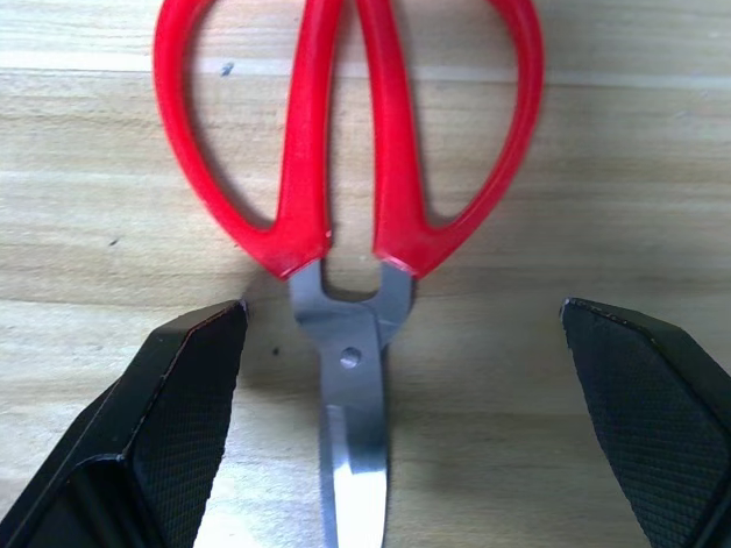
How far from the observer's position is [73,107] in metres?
0.107

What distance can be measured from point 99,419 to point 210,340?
23mm

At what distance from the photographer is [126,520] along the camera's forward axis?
0.059 meters

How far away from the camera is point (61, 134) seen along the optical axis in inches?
4.21

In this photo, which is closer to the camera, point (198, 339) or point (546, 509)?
point (198, 339)

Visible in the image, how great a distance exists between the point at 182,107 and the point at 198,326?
56mm

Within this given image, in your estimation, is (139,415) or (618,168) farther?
(618,168)

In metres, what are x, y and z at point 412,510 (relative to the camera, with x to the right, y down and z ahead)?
(0.011, 0.053, 0.103)

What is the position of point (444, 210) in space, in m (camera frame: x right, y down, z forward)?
(0.018, -0.015, 0.106)

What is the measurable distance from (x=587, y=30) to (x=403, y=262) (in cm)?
7.3

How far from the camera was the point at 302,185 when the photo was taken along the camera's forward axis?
10.0 centimetres

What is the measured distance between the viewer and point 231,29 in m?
0.107

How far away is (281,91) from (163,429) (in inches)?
3.09

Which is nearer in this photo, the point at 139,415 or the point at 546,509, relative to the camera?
the point at 139,415

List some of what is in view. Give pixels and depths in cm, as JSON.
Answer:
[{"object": "red scissors", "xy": [395, 146], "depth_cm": 10.2}]

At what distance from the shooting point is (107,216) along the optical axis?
106 mm

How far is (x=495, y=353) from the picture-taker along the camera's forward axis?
10.6 cm

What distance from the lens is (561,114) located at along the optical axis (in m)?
0.109
